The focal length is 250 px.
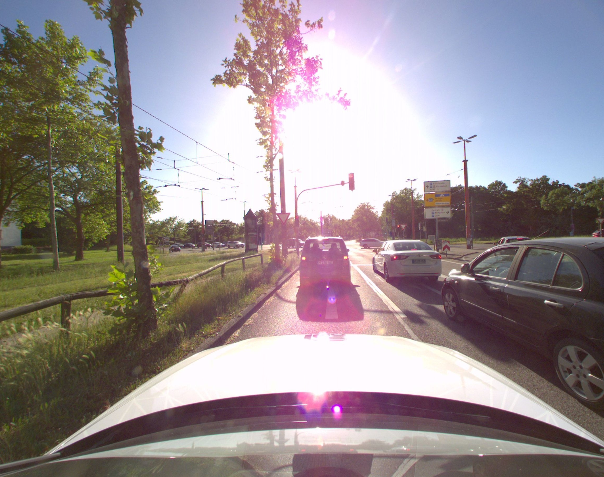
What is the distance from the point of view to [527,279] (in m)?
3.05

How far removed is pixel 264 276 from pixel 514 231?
227 feet

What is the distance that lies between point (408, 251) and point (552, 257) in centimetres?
505

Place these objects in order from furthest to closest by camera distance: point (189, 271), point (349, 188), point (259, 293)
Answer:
point (349, 188), point (189, 271), point (259, 293)

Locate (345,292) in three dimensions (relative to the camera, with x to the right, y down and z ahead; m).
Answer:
(1.30, 1.56, 7.35)

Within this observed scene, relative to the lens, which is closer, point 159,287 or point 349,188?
point 159,287

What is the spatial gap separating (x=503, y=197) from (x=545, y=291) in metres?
71.0

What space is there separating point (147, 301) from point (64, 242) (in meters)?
46.9

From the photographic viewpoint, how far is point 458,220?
60854mm

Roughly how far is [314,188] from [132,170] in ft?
48.0

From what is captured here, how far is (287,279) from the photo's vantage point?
31.0ft

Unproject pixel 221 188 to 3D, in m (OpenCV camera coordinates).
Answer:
(-7.09, -4.44, 23.36)

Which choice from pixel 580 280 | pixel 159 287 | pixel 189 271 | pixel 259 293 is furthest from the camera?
pixel 189 271

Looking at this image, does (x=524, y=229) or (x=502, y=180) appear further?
(x=502, y=180)

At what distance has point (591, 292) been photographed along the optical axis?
2.13 metres

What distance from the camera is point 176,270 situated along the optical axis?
13.4m

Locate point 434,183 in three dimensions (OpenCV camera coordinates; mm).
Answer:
(11539, -4686, 21227)

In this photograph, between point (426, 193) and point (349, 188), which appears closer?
point (349, 188)

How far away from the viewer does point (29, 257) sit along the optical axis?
111ft

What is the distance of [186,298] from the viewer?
19.7 ft

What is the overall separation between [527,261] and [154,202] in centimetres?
3442

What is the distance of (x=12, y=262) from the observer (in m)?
28.7

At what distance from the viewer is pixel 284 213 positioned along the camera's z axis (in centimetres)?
1482
